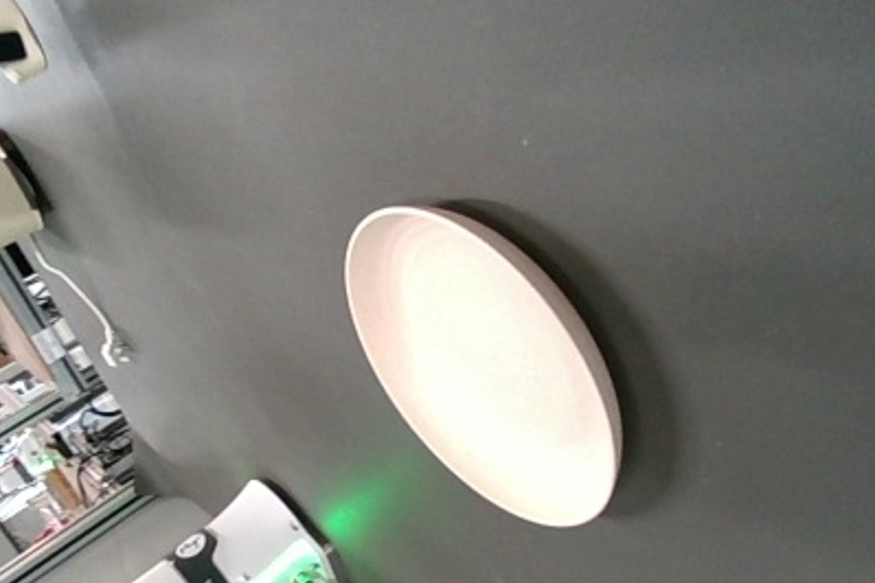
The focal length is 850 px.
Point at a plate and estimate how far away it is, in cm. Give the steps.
Position in the image: (483, 353)
Edges: (367, 220), (607, 500)
Size in the image = sqrt((607 - 367)^2 + (500 - 220)^2) = 369 px
True size ≈ 18.8 cm
Depth = focal length * true size / size in the image = 850 * 18.8 / 369 = 43.3 cm
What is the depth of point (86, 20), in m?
0.635
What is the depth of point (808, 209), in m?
0.275
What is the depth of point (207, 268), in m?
0.735
